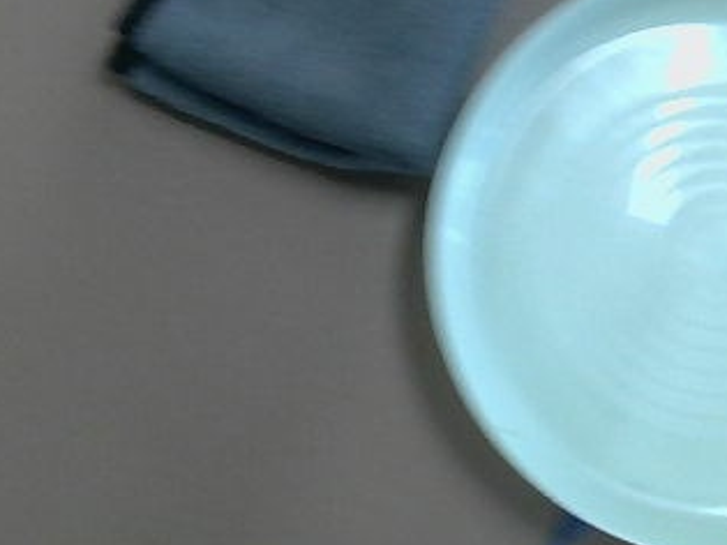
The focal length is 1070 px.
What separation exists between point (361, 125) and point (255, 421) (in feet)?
0.324

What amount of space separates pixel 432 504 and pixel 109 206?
141 mm

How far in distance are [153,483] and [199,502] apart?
0.62 inches

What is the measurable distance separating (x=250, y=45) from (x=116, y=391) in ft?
0.385

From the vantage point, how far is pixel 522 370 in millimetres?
337

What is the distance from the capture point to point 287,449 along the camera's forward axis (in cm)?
33.7

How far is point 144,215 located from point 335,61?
3.12 inches

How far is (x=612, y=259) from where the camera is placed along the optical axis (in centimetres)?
34.6

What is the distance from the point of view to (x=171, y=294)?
34.1 centimetres

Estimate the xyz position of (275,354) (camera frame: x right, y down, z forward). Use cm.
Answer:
(-2.8, 2.6, 34.0)

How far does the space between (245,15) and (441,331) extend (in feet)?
0.379

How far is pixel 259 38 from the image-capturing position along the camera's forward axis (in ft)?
1.085

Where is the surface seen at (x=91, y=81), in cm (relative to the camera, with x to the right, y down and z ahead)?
(-9.0, -6.3, 34.7)

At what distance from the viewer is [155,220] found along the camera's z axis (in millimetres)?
343

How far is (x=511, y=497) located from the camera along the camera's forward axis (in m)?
0.339

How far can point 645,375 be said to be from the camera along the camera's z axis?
0.341 metres

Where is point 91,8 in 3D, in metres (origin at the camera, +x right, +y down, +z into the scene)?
(-0.091, -0.088, 0.350)

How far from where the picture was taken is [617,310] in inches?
13.54
